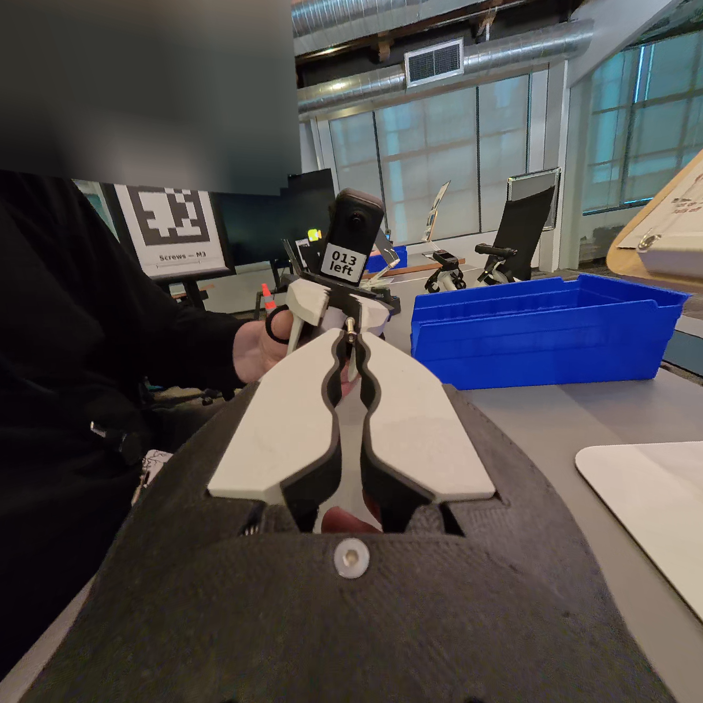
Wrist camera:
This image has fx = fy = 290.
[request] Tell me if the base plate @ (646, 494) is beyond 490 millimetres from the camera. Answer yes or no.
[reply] no
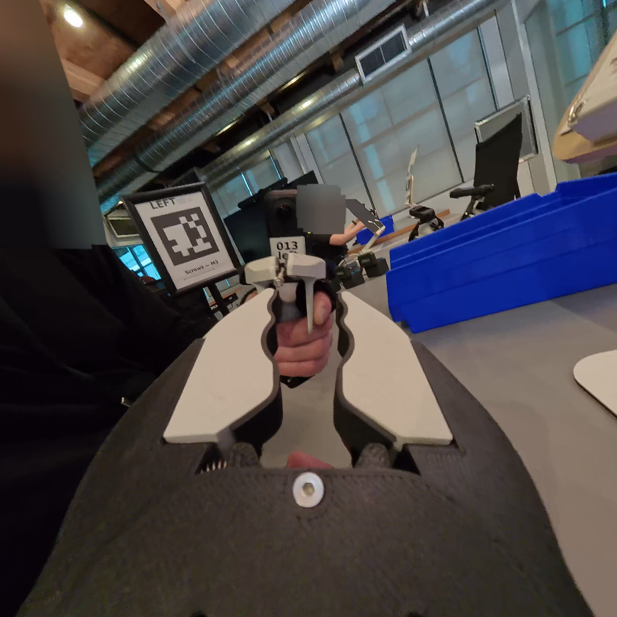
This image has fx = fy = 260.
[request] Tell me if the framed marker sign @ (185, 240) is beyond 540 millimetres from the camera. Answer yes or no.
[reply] yes
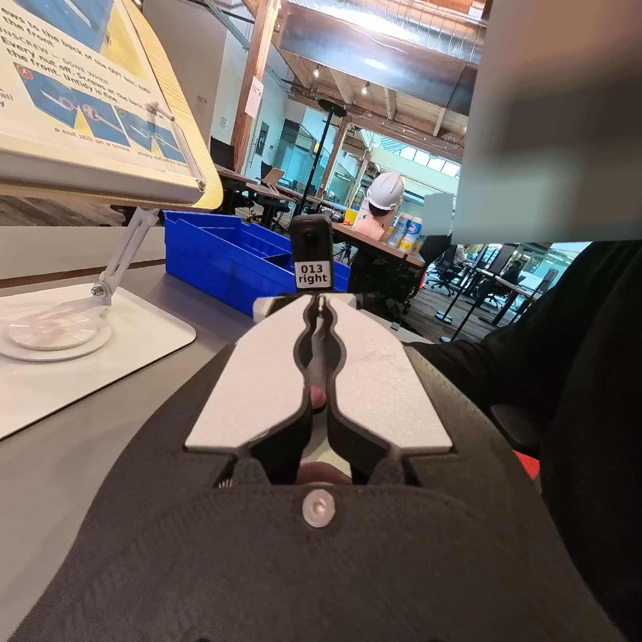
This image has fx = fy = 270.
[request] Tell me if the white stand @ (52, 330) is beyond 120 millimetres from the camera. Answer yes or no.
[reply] yes
